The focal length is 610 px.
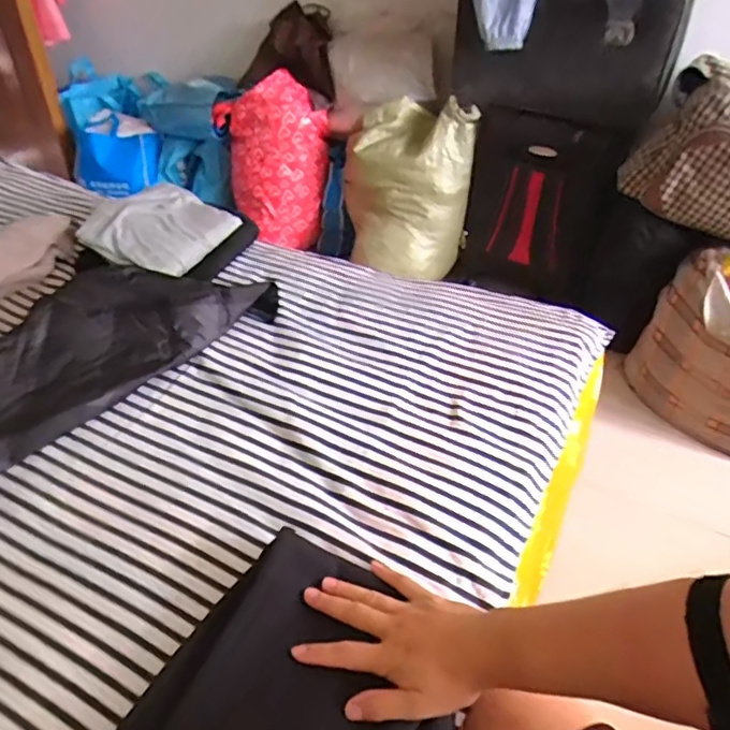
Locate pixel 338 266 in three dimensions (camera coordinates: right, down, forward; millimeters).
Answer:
(-46, -172, 1066)

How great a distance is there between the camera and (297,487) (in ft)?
2.265

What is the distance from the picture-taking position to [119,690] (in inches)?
20.75

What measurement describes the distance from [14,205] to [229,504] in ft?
2.950

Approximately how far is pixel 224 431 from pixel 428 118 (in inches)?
44.35

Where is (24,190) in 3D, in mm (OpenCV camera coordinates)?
(-704, -360, 1257)

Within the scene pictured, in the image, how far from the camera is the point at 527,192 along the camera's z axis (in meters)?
1.516

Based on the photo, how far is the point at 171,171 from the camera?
1988 mm

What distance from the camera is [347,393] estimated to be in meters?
0.807

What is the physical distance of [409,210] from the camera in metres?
1.618

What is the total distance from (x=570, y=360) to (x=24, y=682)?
722 millimetres

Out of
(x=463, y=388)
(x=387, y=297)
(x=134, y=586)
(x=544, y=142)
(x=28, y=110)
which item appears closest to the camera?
(x=134, y=586)

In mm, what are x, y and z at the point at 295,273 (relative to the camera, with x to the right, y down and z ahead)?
(-117, -155, 1031)

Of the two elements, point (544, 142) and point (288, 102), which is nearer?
point (544, 142)

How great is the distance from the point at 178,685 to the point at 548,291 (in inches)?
55.33

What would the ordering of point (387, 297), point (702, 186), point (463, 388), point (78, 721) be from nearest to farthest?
1. point (78, 721)
2. point (463, 388)
3. point (387, 297)
4. point (702, 186)

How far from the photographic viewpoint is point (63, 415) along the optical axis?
763 mm

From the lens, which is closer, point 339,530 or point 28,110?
point 339,530

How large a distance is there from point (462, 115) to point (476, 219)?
0.911 feet

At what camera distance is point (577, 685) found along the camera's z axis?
421 millimetres

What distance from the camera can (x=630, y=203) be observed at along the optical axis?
135.3 cm

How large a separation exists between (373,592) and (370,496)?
129 millimetres

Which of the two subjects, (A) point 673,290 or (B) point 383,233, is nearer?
(A) point 673,290
